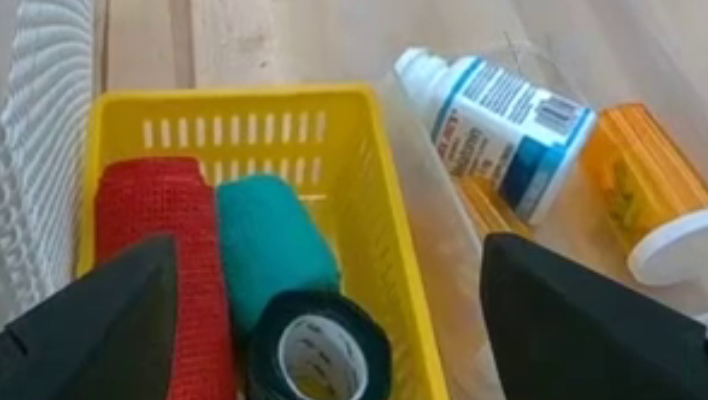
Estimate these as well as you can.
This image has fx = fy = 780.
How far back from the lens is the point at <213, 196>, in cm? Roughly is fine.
I'd estimate 28 cm.
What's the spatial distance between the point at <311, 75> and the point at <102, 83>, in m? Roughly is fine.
About 0.11 m, straight-line.
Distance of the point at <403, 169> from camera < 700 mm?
Yes.
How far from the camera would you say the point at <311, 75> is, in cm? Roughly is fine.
Depth: 41 cm.
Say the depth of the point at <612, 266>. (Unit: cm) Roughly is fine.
The camera is 37 cm from the point at <612, 266>.
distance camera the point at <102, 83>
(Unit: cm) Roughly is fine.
Somewhere near 39 cm.
